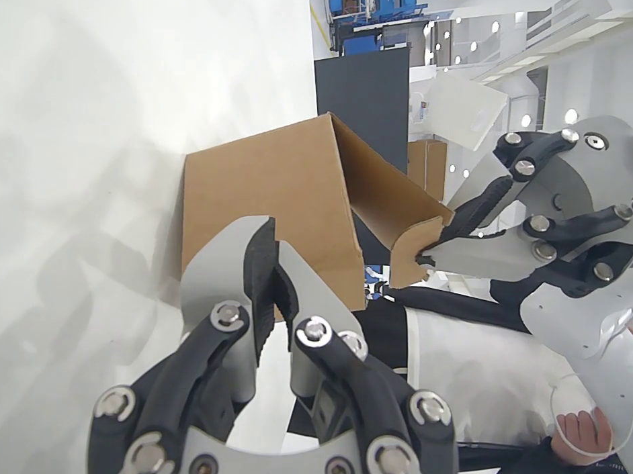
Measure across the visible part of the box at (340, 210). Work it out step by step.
Real size ≈ 13.0 cm
Opposite edges: (184, 174), (439, 234)
Size in pixels = √((439 - 184)² + (234 - 174)²) = 262 px
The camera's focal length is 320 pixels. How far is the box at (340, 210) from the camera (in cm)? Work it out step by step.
Distance from the camera = focal length · real size / size in pixels = 320 · 13.0 / 262 = 15.9 cm
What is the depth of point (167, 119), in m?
0.164
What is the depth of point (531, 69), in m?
5.778
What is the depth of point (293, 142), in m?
0.169
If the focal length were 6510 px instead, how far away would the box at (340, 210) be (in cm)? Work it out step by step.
Distance from the camera = focal length · real size / size in pixels = 6510 · 13.0 / 262 = 323.0 cm
